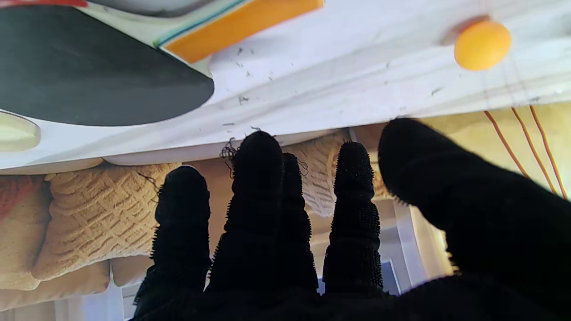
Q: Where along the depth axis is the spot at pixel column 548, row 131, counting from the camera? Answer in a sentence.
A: The spot at pixel column 548, row 131 sits about 24.1 inches away.
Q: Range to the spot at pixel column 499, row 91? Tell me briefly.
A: About 15.8 inches.
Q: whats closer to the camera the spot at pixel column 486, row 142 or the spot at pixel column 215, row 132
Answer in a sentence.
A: The spot at pixel column 215, row 132 is closer.
